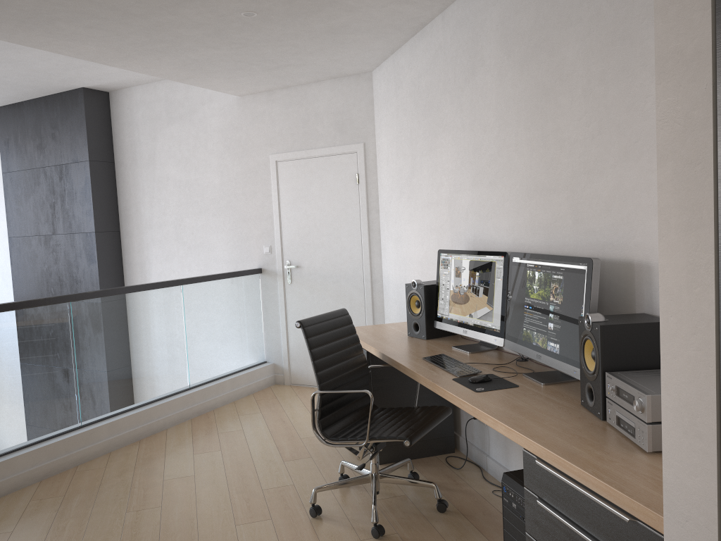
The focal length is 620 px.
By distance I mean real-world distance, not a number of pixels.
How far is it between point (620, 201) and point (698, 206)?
115 cm

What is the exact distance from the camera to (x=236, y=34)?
398 cm

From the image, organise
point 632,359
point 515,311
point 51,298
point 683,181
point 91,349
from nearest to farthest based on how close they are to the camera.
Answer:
point 683,181 → point 632,359 → point 515,311 → point 51,298 → point 91,349

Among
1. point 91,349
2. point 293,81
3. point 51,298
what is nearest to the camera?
point 51,298

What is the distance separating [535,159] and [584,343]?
1027 mm

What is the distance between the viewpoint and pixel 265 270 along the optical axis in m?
5.84

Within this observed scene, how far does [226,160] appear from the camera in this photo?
595cm

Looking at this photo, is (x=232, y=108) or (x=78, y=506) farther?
(x=232, y=108)

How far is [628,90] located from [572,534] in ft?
5.05

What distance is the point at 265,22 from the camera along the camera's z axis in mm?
3767

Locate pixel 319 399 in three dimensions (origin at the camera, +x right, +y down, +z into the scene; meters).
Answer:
(-0.20, 0.63, 3.06)

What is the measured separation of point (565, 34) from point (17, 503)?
12.2 ft

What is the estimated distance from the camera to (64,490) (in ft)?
11.9

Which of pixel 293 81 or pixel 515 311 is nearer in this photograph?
pixel 515 311

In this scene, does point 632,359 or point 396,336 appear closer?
point 632,359

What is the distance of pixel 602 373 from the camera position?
209 cm

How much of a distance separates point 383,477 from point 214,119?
4.03m

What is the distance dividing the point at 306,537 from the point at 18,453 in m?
1.97

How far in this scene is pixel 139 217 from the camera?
6575 millimetres

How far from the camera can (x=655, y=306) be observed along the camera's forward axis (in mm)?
2224

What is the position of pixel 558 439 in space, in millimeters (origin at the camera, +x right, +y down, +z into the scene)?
(621, 528, 1956)

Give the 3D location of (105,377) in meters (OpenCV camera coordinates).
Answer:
(-1.78, 0.75, 4.35)

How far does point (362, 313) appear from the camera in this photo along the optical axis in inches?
211
